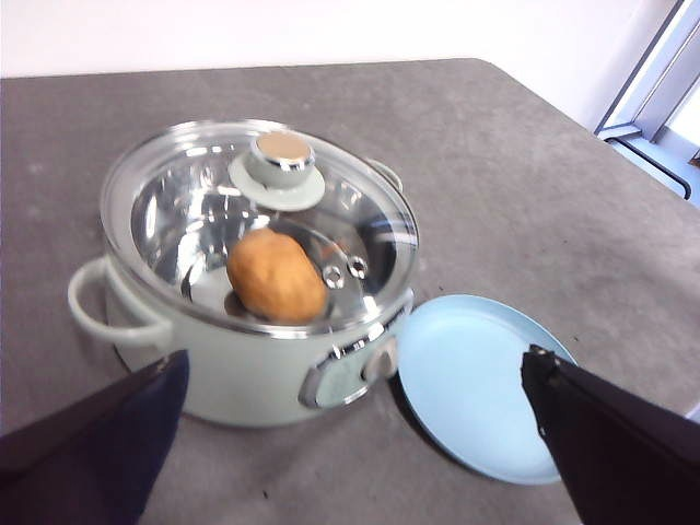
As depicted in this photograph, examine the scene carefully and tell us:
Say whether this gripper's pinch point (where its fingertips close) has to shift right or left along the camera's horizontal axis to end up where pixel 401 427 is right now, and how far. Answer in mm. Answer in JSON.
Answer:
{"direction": "right", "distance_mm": 39}

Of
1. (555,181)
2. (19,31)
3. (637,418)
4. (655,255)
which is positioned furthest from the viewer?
(555,181)

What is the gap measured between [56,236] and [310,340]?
326mm

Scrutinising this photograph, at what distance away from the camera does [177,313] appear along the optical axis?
306 millimetres

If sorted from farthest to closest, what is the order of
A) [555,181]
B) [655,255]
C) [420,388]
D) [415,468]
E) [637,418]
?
[555,181], [655,255], [420,388], [415,468], [637,418]

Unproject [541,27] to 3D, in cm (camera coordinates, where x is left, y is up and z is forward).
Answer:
(-46.7, 59.8, 126.8)

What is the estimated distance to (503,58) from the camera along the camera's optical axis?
1.27m

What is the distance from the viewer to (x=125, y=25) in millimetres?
706

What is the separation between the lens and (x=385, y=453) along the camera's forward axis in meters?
0.42

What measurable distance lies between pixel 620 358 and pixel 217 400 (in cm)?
45.6

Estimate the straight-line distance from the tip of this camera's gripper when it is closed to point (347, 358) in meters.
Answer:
0.21

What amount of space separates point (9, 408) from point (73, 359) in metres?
0.06

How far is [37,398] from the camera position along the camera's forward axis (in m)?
0.38

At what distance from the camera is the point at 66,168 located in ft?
1.84

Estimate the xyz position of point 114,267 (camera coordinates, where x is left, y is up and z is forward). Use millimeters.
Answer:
(160, -3, 328)

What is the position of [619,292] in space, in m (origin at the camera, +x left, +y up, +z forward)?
(-0.346, -0.039, 0.660)

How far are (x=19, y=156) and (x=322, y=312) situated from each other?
413mm

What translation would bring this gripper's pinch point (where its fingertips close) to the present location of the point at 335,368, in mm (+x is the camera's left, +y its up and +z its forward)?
(16, -46, 210)

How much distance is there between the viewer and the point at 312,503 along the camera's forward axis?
0.38 m

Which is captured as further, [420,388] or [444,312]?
[444,312]

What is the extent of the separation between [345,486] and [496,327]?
246 millimetres

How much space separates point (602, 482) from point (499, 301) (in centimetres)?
50.4

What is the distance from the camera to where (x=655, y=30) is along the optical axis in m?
1.62

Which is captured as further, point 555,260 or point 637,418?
point 555,260

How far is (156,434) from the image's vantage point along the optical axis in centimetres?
11.2

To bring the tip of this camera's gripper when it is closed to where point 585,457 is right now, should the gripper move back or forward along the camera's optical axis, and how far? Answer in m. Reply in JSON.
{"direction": "back", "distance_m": 0.028}

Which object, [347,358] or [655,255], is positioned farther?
[655,255]
